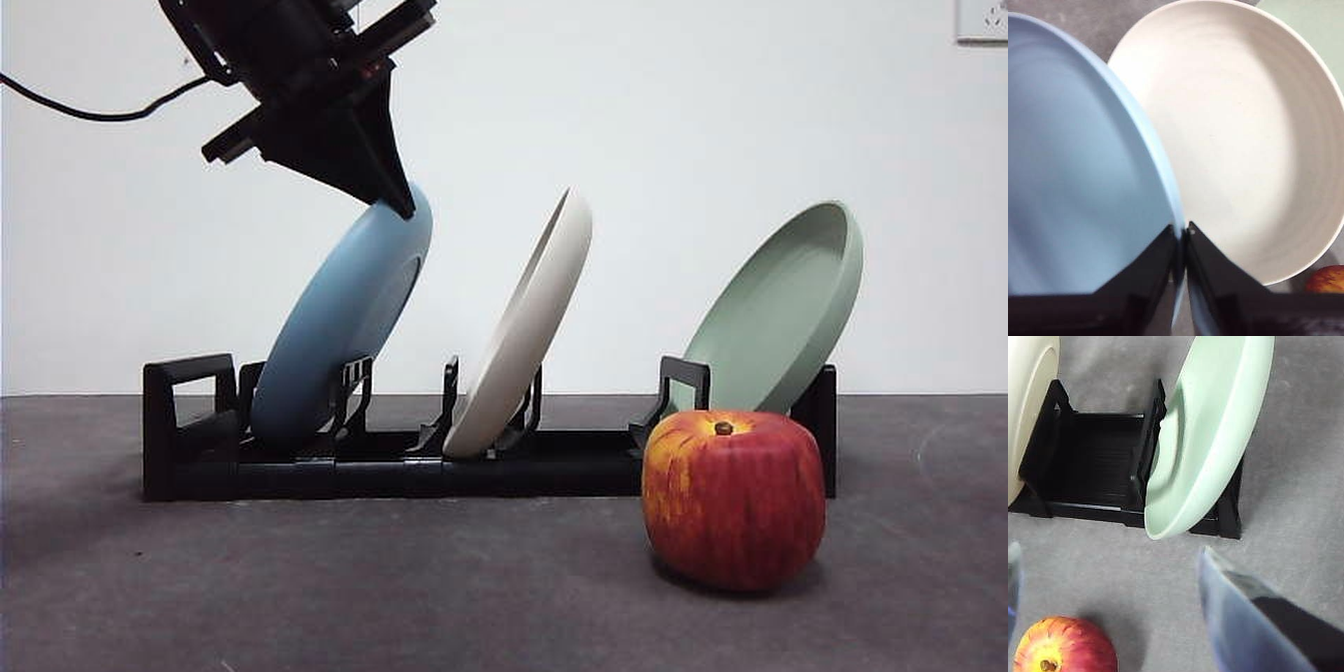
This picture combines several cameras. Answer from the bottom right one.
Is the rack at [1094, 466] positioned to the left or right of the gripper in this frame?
Left
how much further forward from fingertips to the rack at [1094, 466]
31.7cm
